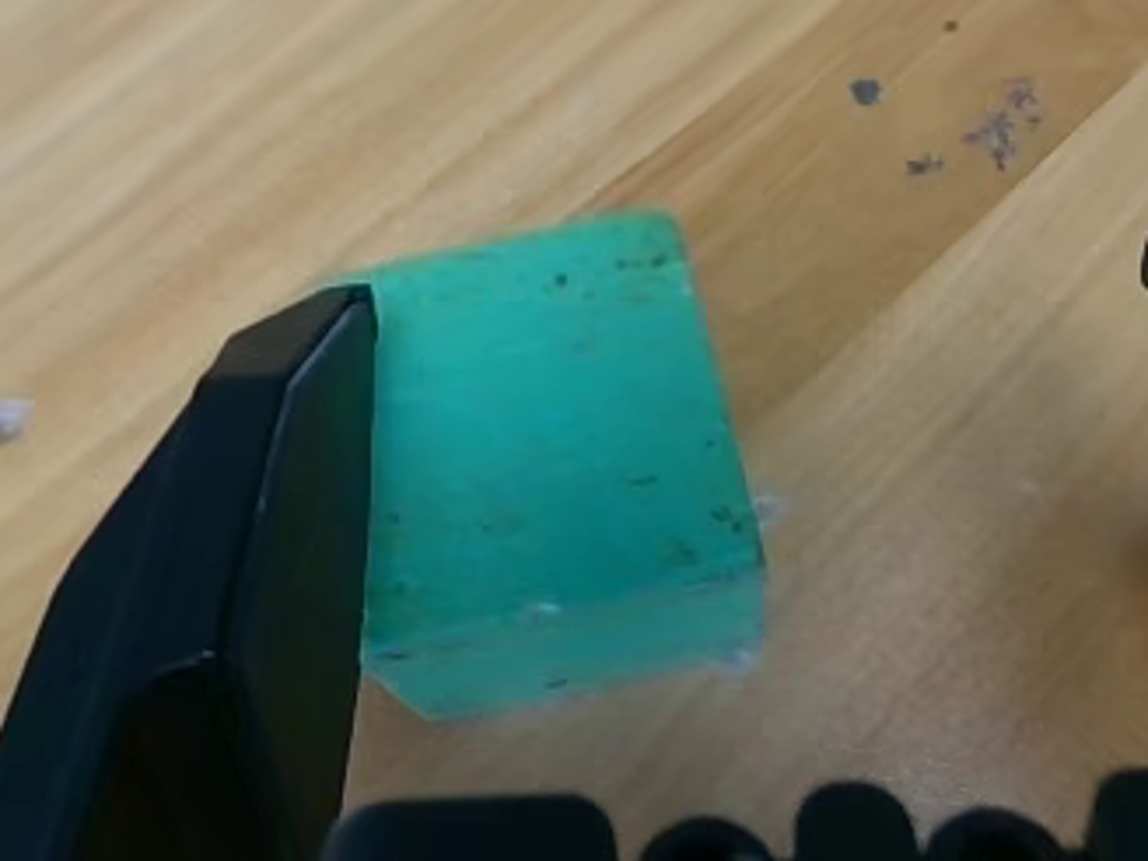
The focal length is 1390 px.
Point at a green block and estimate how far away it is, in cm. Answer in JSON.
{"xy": [561, 498], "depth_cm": 12.9}
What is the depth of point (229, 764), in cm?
7.9
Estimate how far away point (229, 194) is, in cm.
19.6
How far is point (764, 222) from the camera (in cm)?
18.6
